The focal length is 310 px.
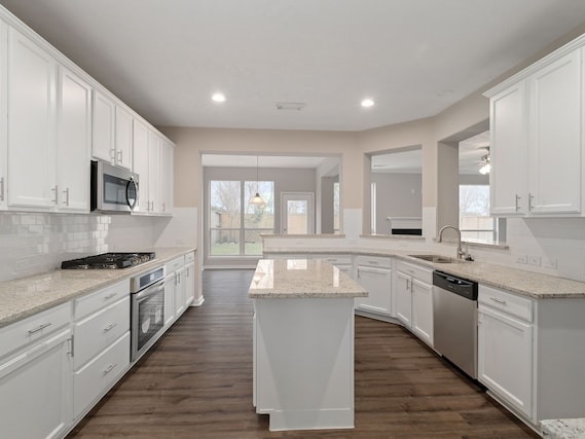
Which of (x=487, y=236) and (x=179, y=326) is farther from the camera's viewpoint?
(x=487, y=236)

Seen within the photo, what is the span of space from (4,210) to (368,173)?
14.0ft

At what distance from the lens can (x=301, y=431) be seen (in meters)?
1.96

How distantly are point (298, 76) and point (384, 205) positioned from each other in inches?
243

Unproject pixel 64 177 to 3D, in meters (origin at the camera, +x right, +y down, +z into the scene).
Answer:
(-1.60, -0.30, 2.23)

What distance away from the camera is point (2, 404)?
141 centimetres

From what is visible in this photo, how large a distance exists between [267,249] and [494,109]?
3.17 meters

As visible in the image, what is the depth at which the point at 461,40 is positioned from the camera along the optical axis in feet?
7.96

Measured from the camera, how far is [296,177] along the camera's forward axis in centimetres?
874

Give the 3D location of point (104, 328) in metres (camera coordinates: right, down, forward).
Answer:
(-1.33, 0.77, 2.24)

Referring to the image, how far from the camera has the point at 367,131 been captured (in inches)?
189

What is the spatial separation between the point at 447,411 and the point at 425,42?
2.74 metres

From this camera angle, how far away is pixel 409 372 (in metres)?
2.73

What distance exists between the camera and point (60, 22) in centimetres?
223

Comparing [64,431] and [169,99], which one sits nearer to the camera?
[64,431]

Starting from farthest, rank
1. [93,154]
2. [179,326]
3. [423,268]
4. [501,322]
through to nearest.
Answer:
1. [179,326]
2. [423,268]
3. [93,154]
4. [501,322]

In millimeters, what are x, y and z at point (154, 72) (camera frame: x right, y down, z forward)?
(-1301, -1390, 2991)

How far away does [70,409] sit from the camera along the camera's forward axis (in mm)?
1889

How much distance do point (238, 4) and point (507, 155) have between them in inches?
90.3

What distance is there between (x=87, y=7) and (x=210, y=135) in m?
2.67

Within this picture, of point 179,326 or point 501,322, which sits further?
point 179,326

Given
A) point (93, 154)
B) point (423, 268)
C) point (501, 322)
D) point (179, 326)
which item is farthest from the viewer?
point (179, 326)

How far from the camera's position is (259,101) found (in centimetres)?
368
